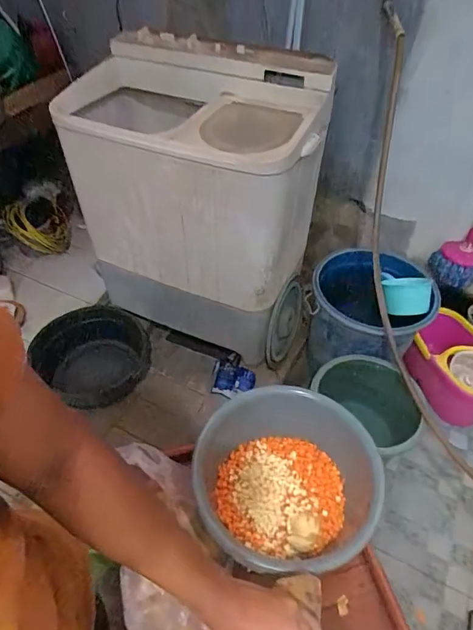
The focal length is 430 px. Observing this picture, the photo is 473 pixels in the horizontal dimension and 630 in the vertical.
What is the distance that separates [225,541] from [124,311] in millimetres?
1191

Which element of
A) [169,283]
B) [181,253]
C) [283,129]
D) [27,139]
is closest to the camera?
[283,129]

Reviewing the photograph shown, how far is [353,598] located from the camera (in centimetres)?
69.2

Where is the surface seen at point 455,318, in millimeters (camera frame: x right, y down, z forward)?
(844, 13, 1653)

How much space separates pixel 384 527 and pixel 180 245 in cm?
105.0

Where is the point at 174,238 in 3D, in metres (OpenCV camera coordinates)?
(-0.174, -0.213, 1.200)

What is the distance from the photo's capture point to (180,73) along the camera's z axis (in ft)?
3.694

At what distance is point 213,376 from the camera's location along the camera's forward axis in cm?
159.8

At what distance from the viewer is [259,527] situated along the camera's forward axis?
2.378 ft

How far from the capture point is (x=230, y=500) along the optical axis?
75.5cm

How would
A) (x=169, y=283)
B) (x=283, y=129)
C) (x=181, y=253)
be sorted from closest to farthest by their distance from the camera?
(x=283, y=129)
(x=181, y=253)
(x=169, y=283)

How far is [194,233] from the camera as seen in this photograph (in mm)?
1162

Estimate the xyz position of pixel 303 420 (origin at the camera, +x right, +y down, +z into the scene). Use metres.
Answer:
(0.124, 0.195, 0.793)

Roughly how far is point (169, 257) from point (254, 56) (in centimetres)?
57.8

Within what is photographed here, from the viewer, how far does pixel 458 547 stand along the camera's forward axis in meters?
1.280

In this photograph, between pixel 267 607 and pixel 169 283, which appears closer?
pixel 267 607

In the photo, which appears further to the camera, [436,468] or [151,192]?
[436,468]

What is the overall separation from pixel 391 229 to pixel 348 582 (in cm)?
141.3

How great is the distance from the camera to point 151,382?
5.282ft

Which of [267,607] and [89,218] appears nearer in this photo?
[267,607]

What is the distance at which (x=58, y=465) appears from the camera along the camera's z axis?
1.107 feet

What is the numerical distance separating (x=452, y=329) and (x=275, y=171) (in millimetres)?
1111

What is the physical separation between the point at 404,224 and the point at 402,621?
1.436 m
